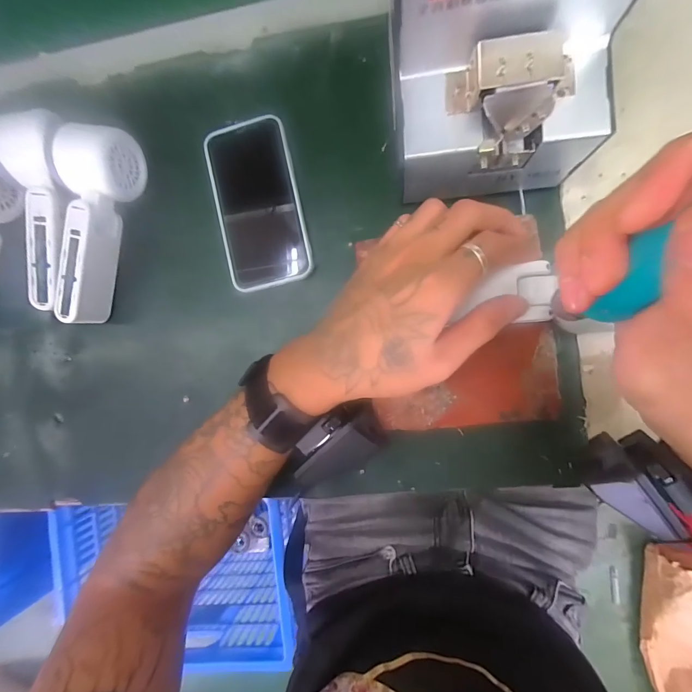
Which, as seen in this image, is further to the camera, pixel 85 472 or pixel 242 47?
pixel 85 472

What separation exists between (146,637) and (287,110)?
421mm

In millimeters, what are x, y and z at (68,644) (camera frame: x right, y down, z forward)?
(-176, 190, 231)

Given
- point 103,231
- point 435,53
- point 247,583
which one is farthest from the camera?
point 247,583

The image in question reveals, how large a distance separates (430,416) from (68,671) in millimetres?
274

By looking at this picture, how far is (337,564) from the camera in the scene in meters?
0.426

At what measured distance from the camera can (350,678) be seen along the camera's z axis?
0.252 m

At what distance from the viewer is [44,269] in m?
0.310

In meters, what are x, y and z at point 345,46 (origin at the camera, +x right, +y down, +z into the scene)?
(0.000, -0.257, 0.311)

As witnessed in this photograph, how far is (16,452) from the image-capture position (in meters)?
0.350

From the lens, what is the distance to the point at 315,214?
319mm

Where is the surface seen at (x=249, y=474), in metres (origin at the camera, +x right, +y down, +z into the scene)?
(-0.065, 0.087, 0.246)

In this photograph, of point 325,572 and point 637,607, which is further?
point 637,607

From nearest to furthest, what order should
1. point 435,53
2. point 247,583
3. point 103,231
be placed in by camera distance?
point 435,53, point 103,231, point 247,583

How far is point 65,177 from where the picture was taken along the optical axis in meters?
0.296

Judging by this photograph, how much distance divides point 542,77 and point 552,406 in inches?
7.85

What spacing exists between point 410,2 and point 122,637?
0.405 m

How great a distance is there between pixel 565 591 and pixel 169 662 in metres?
0.394

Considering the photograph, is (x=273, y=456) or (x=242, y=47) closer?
(x=273, y=456)

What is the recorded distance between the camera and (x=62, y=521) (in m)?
0.687

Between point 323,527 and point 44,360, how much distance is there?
1.157ft

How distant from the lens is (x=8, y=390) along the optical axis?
13.18 inches

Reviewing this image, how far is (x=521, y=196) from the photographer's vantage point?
29.2 centimetres
